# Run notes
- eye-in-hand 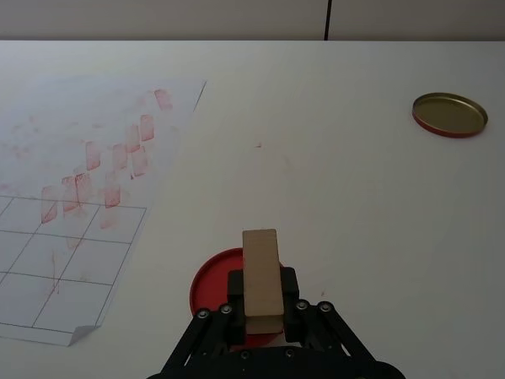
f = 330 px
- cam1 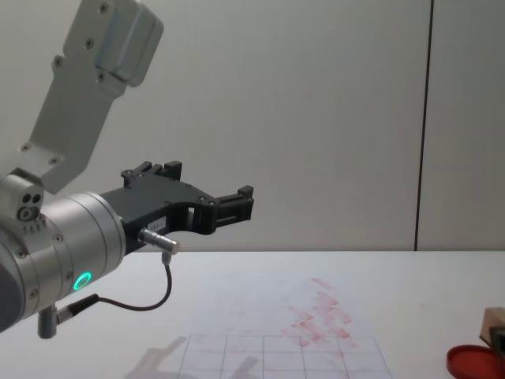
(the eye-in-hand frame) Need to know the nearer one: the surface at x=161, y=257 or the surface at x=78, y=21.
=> the surface at x=161, y=257
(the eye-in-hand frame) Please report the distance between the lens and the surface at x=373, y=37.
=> 41.0 cm
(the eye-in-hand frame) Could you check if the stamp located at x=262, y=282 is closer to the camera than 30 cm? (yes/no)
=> yes
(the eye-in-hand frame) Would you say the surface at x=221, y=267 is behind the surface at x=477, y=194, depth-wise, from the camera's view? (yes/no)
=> no
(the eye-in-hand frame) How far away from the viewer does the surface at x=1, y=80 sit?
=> 38.9 cm
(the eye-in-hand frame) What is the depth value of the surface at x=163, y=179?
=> 28.3 cm
